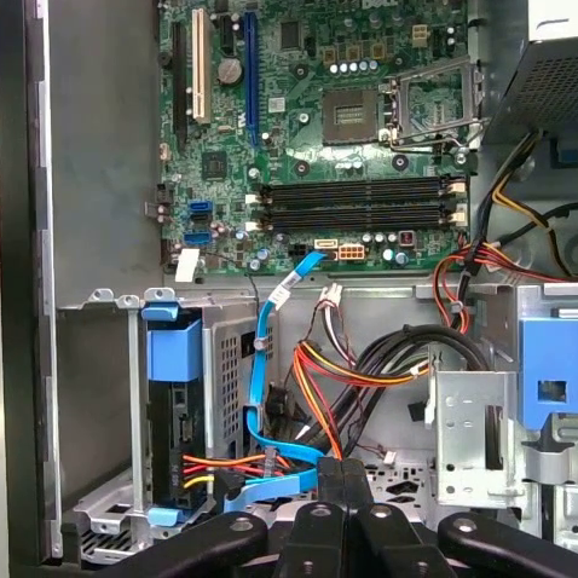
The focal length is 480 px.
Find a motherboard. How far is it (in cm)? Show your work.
Pixel: (317, 115)
Edge pixels: (161, 136), (468, 136)
Span in pixels = 468 - 161 = 307 px
Real span ~ 24.4 cm
Distance = focal length * real span / span in pixels = 480 * 24.4 / 307 = 38.1 cm
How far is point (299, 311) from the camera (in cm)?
38.6
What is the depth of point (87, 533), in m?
0.253
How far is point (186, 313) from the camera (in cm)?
25.2
